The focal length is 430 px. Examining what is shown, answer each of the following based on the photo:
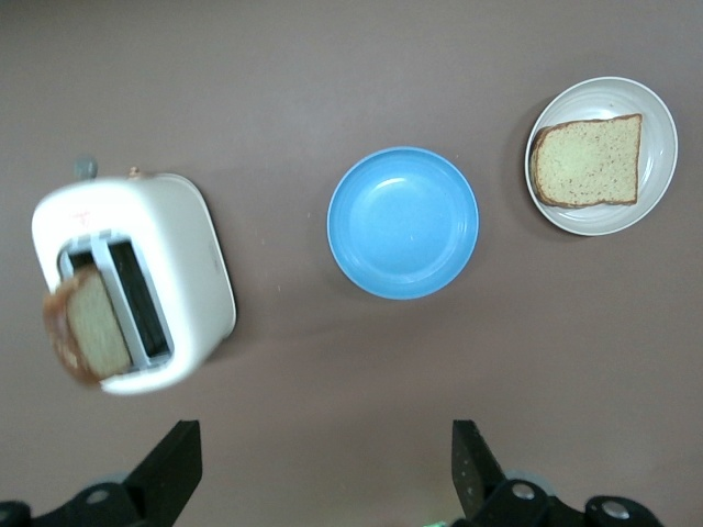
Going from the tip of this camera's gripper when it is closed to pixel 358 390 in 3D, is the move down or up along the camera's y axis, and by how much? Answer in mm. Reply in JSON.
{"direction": "down", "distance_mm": 118}

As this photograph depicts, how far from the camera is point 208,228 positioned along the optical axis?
21.50 inches

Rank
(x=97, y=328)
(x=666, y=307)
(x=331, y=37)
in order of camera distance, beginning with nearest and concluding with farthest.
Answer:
(x=97, y=328) → (x=331, y=37) → (x=666, y=307)

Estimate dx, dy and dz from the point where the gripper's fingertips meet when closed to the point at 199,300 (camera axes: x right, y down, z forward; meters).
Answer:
(-0.161, -0.027, 0.305)

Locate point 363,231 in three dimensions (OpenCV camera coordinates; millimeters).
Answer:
(11, -50, 575)

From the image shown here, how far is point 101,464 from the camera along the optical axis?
25.46 inches

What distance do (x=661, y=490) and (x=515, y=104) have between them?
63.8cm

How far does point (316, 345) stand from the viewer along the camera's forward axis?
61.3 cm

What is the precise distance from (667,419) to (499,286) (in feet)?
1.13

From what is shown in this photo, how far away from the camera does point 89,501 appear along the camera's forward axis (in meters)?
0.10

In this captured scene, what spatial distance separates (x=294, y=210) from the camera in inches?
22.64

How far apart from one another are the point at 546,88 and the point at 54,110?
63.8 cm

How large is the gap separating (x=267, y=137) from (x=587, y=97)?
0.42 m

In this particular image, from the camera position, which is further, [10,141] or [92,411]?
[92,411]

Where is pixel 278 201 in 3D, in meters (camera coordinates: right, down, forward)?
(-0.103, -0.089, 0.572)

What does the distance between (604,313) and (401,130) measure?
1.282 ft

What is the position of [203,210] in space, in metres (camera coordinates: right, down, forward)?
(-0.197, -0.075, 0.553)

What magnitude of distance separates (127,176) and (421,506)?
25.70 inches

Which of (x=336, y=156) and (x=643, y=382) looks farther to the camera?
(x=643, y=382)

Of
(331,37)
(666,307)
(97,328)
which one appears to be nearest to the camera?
(97,328)

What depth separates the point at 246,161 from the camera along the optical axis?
56.1 cm

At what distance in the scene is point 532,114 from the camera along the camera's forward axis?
55.6 cm

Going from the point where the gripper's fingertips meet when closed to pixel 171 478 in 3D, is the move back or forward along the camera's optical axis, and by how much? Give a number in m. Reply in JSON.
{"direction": "back", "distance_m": 0.038}

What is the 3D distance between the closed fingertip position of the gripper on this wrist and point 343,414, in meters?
0.50

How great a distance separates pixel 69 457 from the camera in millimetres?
643

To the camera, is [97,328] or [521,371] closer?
[97,328]

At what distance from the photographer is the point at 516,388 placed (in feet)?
2.07
